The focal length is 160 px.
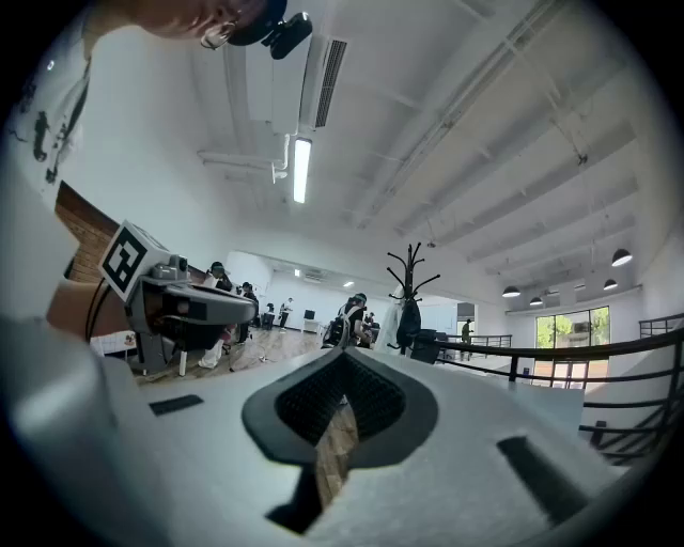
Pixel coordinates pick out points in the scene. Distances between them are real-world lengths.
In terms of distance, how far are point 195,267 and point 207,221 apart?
0.855 metres

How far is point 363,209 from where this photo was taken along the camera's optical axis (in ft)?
11.469

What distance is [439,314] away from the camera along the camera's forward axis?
18.559 feet

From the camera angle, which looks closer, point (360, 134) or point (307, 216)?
point (360, 134)

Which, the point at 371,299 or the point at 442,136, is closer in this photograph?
the point at 442,136

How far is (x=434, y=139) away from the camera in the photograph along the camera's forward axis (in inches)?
64.60

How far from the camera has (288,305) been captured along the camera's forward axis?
6250mm

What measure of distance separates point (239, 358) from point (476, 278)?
288.33 inches

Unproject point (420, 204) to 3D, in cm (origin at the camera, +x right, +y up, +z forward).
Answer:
(164.7, 143.8, 312.4)

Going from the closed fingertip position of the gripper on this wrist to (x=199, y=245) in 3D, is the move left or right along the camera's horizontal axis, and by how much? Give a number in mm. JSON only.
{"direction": "left", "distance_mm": 2528}

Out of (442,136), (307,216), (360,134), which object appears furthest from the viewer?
(307,216)

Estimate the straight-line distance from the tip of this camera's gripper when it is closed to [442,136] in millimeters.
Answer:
2634

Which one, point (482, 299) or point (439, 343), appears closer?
point (439, 343)

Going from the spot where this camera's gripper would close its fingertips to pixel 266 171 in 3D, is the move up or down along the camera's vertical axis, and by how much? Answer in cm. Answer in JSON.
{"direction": "up", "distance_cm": 144.5}

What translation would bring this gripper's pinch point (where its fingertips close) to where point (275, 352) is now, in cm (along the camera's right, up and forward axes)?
(-178.3, -205.6, 370.3)

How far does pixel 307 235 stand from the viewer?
152.24 inches

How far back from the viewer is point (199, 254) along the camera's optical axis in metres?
2.326

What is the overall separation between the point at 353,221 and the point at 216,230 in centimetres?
309.8

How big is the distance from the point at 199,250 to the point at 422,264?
17.508 feet

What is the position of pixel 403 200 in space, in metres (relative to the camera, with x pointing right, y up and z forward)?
(1.249, 1.491, 3.098)

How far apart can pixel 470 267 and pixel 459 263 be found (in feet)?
2.131

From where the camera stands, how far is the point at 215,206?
243.8 centimetres

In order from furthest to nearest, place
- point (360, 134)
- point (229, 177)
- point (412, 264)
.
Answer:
point (229, 177), point (360, 134), point (412, 264)

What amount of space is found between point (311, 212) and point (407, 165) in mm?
2471

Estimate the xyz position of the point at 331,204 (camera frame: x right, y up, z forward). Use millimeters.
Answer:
(-262, 1523, 3497)

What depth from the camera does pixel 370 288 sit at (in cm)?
639.7

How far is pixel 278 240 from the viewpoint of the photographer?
3.681 metres
